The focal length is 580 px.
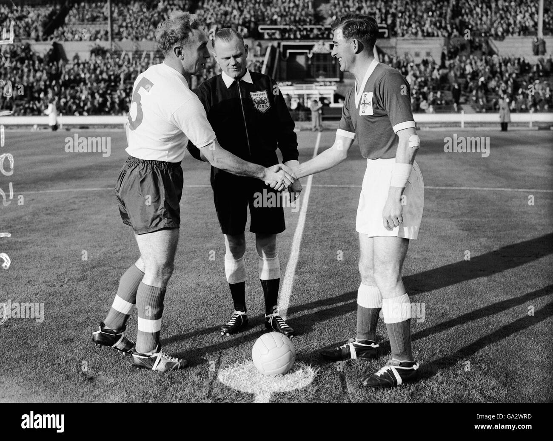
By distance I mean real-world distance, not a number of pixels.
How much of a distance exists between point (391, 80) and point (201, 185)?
1044cm

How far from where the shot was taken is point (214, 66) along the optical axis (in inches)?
1694

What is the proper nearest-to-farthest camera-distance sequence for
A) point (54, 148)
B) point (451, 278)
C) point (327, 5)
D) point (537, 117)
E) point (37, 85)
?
point (451, 278)
point (54, 148)
point (537, 117)
point (37, 85)
point (327, 5)

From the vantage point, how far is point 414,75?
40.0 meters

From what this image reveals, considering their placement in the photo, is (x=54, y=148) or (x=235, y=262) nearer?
(x=235, y=262)

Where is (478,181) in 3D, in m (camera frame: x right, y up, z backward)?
(4.96, 0.96, -14.33)

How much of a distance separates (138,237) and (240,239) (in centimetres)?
124

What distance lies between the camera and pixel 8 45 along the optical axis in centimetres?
4541

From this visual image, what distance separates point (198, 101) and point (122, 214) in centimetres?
117

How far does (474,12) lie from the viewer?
49188mm

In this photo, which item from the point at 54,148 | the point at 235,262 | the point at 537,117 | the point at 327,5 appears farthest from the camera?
the point at 327,5

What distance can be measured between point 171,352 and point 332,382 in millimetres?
1377

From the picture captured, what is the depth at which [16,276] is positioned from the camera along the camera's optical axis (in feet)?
22.6

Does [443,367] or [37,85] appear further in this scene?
[37,85]

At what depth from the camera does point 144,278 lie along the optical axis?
4445 millimetres

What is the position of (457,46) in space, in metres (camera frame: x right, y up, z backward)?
(14.10, 13.63, -45.50)

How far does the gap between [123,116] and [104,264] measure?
3027 cm

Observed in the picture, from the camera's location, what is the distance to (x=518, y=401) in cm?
390

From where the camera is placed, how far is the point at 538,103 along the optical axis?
35.3 meters

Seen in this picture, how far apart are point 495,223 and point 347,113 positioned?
20.2 ft

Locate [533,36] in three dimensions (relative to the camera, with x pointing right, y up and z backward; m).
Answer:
(20.22, 14.49, -45.91)

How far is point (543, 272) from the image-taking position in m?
7.02

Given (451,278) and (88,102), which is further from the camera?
(88,102)
